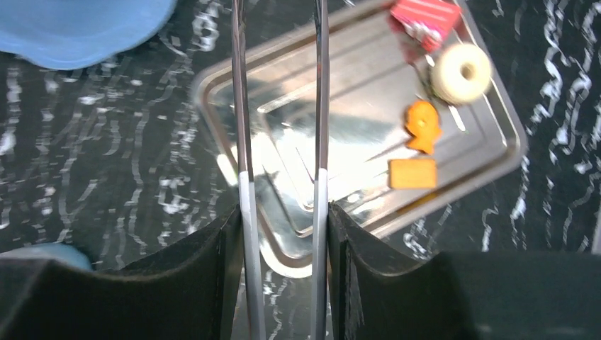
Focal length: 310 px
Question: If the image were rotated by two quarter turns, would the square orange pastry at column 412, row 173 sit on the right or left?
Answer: Left.

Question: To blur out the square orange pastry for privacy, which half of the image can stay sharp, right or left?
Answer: Left.

